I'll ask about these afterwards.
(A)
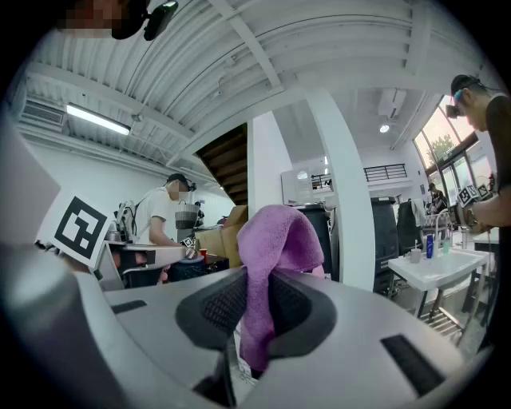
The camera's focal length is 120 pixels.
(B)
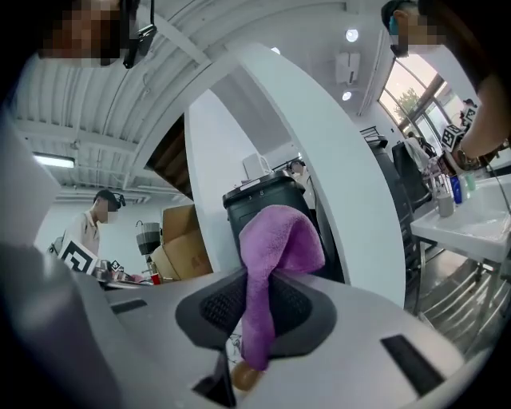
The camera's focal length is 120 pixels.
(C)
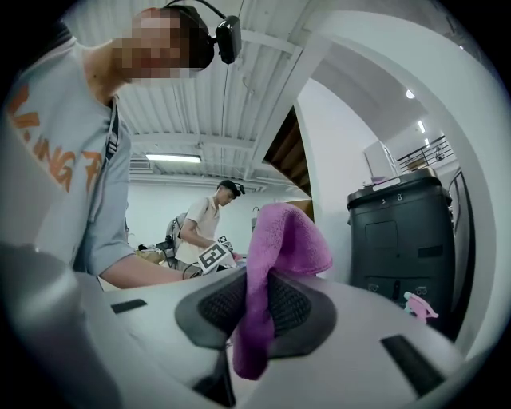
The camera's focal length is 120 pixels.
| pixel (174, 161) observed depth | 266 cm |
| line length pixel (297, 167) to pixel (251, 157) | 96 cm |
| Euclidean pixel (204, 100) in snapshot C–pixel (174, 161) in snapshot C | 194 cm |
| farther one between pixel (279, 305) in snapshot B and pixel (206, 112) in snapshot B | pixel (206, 112) in snapshot B |
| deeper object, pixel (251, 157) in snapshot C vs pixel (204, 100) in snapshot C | pixel (251, 157) in snapshot C |
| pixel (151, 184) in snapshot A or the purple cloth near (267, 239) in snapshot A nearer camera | the purple cloth near (267, 239) in snapshot A |
